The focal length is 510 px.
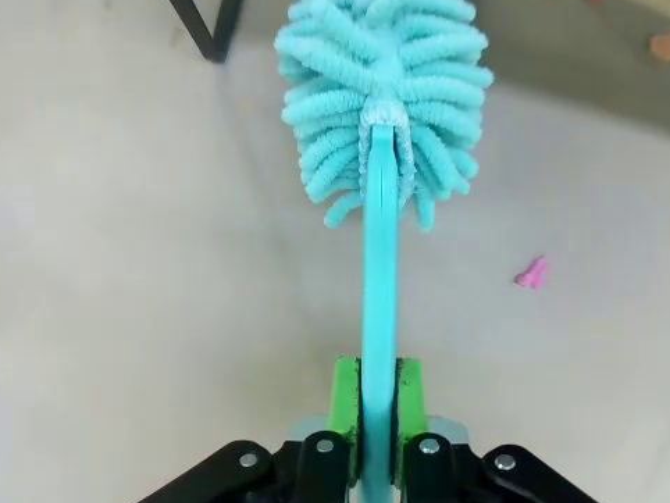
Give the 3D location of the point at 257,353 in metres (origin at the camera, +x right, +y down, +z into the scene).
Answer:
(-0.043, 0.057, 0.277)

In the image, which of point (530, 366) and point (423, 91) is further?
point (530, 366)

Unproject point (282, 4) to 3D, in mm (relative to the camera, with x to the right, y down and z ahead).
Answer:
(-31, -148, 278)

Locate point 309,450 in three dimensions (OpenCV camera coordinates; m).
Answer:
(-0.005, 0.040, 0.097)

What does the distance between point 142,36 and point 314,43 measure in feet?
0.685

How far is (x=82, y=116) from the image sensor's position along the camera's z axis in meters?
0.288

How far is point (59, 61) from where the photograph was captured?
290 millimetres

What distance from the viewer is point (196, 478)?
0.088 meters

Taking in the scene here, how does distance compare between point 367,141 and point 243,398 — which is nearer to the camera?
point 367,141

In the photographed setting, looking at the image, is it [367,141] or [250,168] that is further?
[250,168]

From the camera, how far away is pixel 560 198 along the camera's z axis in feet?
0.864

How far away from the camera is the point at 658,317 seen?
257mm

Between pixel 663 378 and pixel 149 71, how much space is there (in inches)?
14.43

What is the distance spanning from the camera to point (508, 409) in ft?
0.867

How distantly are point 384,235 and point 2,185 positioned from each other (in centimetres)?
29.4

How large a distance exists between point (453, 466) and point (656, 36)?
1.004 feet

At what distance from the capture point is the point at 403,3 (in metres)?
0.126

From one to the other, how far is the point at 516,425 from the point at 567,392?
35 millimetres

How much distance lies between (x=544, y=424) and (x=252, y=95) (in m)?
0.253

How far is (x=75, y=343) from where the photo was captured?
287 mm

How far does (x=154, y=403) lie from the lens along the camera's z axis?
0.925ft
